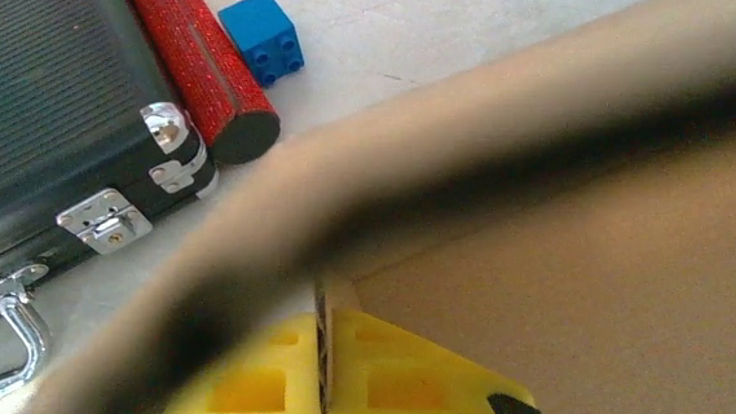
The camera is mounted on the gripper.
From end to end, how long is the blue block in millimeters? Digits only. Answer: 48
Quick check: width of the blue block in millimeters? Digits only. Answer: 32
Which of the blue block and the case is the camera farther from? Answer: blue block
